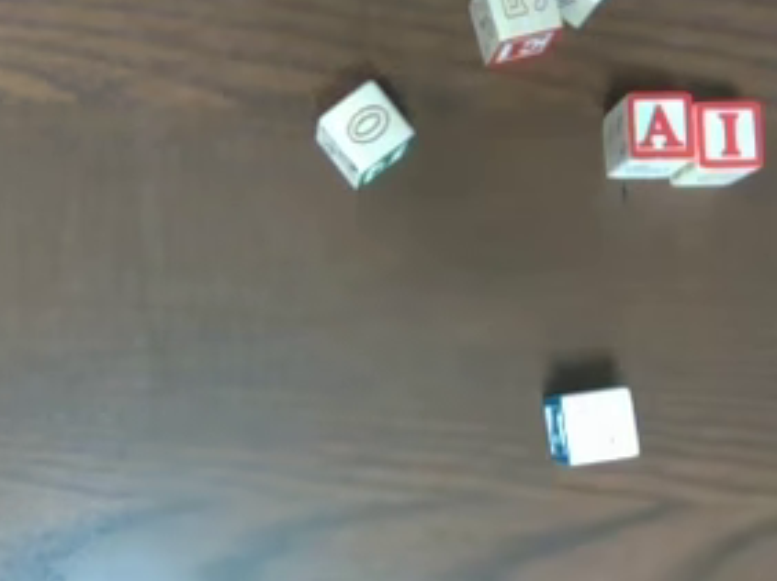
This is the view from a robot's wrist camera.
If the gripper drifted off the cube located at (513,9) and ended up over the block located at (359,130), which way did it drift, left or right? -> left
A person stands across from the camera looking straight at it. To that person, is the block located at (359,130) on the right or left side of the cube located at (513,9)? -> right
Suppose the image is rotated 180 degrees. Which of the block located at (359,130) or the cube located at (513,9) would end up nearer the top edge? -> the block
